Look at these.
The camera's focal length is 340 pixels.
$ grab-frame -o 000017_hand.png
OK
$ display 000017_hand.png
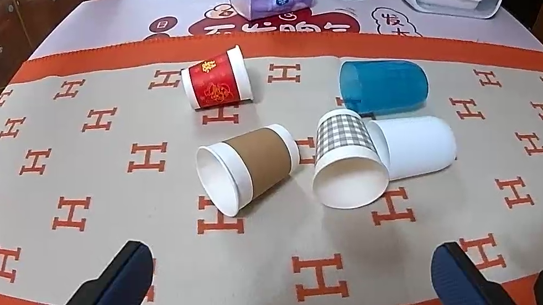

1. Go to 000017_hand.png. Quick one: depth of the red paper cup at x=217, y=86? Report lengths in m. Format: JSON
{"value_m": 0.393}
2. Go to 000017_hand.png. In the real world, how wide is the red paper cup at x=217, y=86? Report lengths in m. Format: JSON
{"value_m": 0.078}
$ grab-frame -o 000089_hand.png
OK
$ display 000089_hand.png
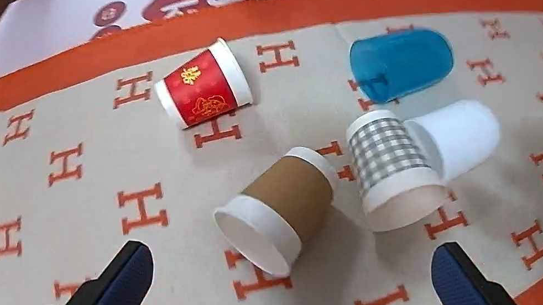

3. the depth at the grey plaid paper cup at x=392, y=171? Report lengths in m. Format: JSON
{"value_m": 0.243}
